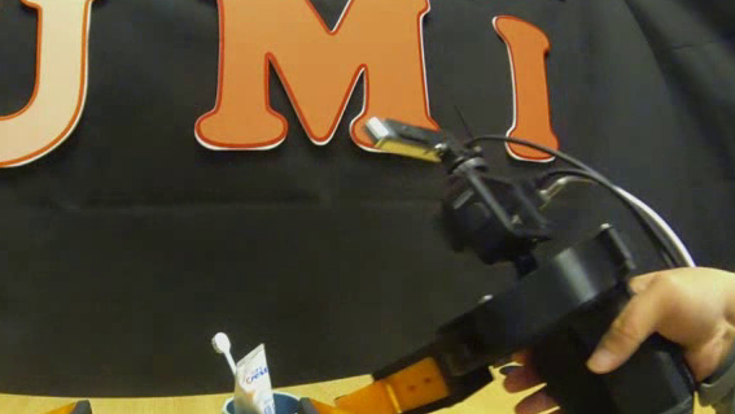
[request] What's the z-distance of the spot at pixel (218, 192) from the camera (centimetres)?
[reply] 49.7 cm
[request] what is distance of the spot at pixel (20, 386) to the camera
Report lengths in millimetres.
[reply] 381 mm
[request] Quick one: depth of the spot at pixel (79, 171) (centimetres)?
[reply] 41.2 cm
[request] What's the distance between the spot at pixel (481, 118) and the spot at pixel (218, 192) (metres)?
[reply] 0.466 m
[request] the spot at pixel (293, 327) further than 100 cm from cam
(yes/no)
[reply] No
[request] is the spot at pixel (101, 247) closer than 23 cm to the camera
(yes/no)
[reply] No
